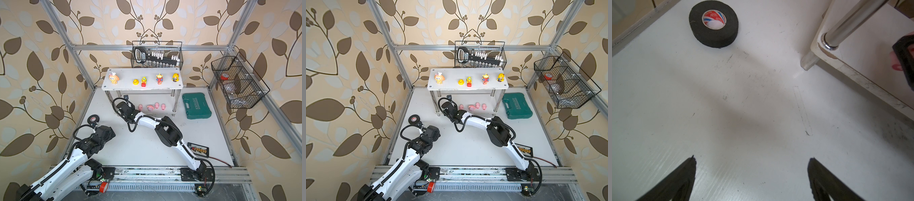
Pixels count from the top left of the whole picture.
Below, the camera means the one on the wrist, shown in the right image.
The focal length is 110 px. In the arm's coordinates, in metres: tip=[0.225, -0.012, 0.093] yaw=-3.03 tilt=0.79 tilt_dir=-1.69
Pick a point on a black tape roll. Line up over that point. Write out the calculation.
Black tape roll: at (713, 24)
Spot straight below the gripper: (739, 151)
Gap right in the picture ≈ -0.059 m
Gap up in the picture ≈ 0.226 m
Picture right, in the arm's axes = (cos(yaw), sin(yaw)) = (cos(-3.03), sin(-3.03)) = (-0.994, -0.111)
Picture up, in the arm's axes = (-sin(yaw), cos(yaw)) = (0.111, -0.994)
Move = gap right · picture right + gap up · picture up = -0.059 · (-0.994, -0.111) + 0.226 · (0.111, -0.994) = (0.084, -0.218) m
Goal = tip + move = (0.225, -0.012) + (0.084, -0.218) = (0.309, -0.230) m
Length of the move = √(0.084² + (-0.218)²) = 0.234 m
Lined up already (within 0.02 m)? 0.234 ≥ 0.02, so no
